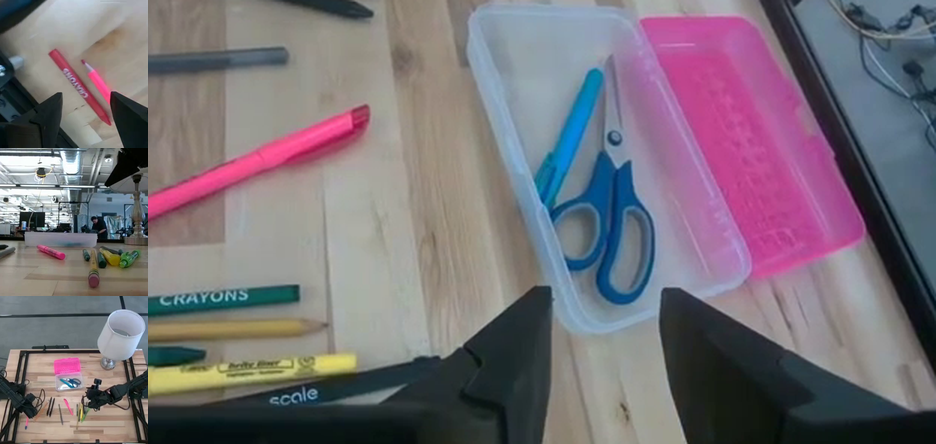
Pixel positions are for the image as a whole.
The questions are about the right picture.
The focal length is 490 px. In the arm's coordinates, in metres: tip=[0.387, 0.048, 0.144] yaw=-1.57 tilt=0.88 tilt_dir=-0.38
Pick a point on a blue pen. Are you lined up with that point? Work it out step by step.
Blue pen: pixel (567, 134)
Spot straight below the gripper: (451, 383)
Gap right in the picture ≈ 0.058 m
Gap up in the picture ≈ 0.157 m
Picture right, in the arm's axes = (cos(yaw), sin(yaw)) = (cos(-1.57), sin(-1.57)) = (0.001, -1.000)
Picture up, in the arm's axes = (-sin(yaw), cos(yaw)) = (1.000, 0.001)
Move = gap right × picture right + gap up × picture up = 0.058 × (0.001, -1.000) + 0.157 × (1.000, 0.001) = (0.157, -0.058) m
New position = tip + move = (0.387, 0.048) + (0.157, -0.058) = (0.544, -0.010) m
Distance to move = √(0.157² + (-0.058)²) = 0.167 m
Lined up (within 0.02 m)? 0.167 ≥ 0.02, so no
